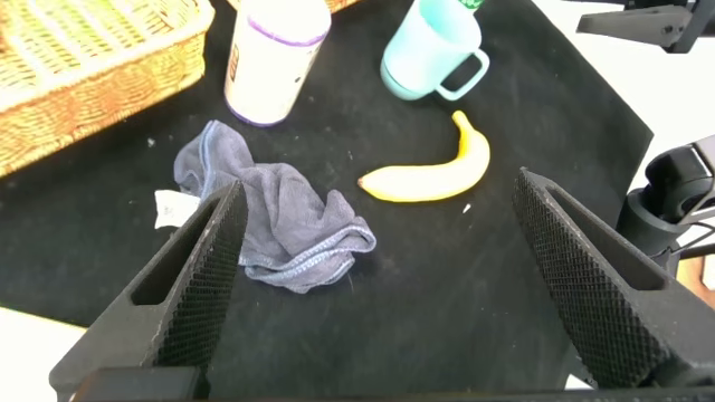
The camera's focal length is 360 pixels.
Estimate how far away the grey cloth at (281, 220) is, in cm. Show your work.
True size: about 15.2 cm
Opposite edges: (202, 133), (335, 280)
Apparent size = sqrt((335 - 202)^2 + (280 - 133)^2) = 198 px
Distance from the camera = focal length * true size / apparent size = 360 * 15.2 / 198 = 27.6 cm
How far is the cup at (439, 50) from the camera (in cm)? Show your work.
True size: about 9.7 cm
Opposite edges: (385, 50), (479, 50)
Apparent size = 479 - 385 = 94 px
Distance from the camera = focal length * true size / apparent size = 360 * 9.7 / 94 = 37.1 cm
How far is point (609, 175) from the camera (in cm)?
55.6
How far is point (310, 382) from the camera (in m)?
0.264
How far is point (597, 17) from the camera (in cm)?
30.4
